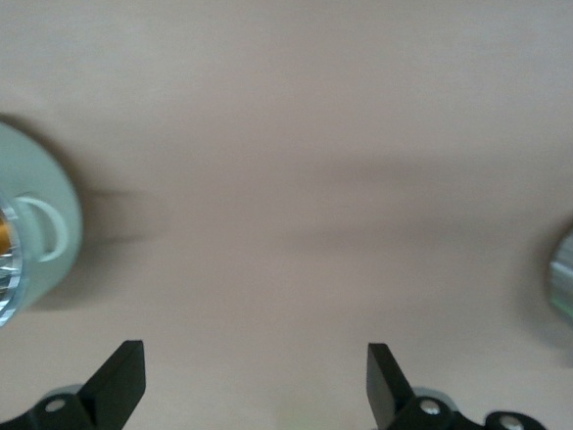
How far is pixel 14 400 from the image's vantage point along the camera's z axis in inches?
23.63

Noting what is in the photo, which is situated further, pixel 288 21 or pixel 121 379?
pixel 288 21

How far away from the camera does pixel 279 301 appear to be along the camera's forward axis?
561mm

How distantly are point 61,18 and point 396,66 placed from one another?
40.1 centimetres

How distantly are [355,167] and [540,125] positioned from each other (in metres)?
0.25

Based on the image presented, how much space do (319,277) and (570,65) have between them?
422 mm

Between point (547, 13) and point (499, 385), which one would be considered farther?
point (499, 385)

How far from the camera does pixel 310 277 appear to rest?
1.805 ft

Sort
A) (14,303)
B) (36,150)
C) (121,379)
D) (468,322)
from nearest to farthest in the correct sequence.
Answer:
(121,379) → (14,303) → (36,150) → (468,322)

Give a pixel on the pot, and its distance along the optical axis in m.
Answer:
[39,222], 0.400 m

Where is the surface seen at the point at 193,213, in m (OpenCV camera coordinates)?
(-0.126, -0.003, 0.515)

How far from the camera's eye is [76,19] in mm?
436

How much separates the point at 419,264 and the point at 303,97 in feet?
0.95

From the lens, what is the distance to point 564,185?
520 millimetres

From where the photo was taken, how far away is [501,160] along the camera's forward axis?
506mm

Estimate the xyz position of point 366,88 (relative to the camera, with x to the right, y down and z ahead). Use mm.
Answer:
(100, -158, 472)

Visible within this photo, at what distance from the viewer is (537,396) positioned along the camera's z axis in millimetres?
634

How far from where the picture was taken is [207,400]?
613 millimetres
